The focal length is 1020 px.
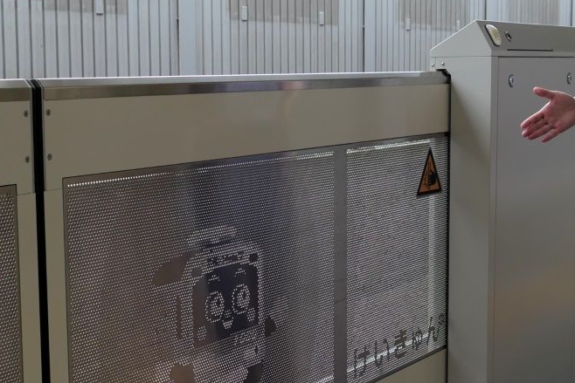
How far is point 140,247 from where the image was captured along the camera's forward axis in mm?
2167

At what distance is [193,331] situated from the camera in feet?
7.70

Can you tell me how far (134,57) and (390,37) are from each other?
13.7 ft

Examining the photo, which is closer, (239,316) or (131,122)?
(131,122)

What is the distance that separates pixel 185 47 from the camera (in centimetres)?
846

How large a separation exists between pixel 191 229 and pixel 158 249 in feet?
0.38

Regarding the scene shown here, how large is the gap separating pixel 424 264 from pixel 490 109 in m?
0.54

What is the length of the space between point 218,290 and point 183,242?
0.18 meters

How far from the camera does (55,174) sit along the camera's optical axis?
1.94m

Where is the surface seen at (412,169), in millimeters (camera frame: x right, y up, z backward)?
(383, 67, -3165)

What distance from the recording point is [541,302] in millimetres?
3657

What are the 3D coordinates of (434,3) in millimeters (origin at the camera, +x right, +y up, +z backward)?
(1750, 2236, -12243)

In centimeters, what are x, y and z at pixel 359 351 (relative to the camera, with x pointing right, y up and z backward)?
(21, -46, -298)

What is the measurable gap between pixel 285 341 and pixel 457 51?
3.97 ft

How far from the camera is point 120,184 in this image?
82.9 inches

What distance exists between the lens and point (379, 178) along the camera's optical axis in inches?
118

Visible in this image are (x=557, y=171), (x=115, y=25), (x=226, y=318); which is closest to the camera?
(x=226, y=318)

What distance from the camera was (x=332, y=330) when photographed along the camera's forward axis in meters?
2.85

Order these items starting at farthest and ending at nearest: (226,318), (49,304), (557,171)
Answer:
(557,171) → (226,318) → (49,304)

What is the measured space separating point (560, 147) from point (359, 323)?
3.97ft

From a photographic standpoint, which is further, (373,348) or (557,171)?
(557,171)

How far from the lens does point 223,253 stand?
2403mm

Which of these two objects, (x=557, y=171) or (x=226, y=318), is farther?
(x=557, y=171)
